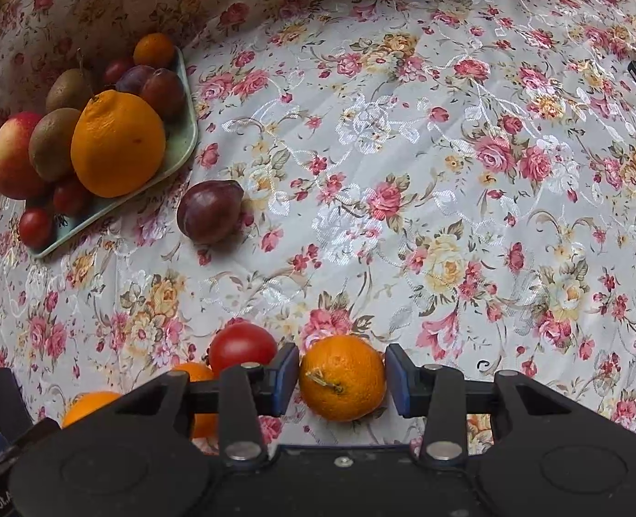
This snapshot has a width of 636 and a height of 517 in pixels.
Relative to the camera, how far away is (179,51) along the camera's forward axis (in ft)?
0.777

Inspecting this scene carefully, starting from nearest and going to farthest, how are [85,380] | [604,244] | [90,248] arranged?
1. [604,244]
2. [85,380]
3. [90,248]

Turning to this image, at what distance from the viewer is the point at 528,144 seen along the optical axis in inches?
7.55

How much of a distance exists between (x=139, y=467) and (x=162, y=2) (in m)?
0.308

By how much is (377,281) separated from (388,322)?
0.076 feet

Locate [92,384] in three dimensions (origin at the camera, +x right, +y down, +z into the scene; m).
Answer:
(-0.161, 0.086, 0.192)

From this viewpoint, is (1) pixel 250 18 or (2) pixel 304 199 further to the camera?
(1) pixel 250 18

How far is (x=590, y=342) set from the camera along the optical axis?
0.159 meters

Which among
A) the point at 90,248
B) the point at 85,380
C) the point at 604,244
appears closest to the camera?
the point at 604,244

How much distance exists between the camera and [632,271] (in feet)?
0.533

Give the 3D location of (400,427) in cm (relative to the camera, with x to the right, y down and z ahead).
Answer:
(4.4, 9.1, 16.5)

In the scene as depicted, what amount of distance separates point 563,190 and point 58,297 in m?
0.374

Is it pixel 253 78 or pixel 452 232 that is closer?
pixel 452 232

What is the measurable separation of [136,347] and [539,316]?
0.249m

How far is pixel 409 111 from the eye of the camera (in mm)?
208

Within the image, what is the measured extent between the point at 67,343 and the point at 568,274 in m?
0.348

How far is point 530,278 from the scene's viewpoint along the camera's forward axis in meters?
0.174

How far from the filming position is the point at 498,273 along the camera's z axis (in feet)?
0.581

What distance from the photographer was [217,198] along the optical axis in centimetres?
18.1

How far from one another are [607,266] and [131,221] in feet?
1.073

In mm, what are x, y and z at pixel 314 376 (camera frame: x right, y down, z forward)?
(-2, 47, 130)

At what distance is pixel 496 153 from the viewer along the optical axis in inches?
7.61
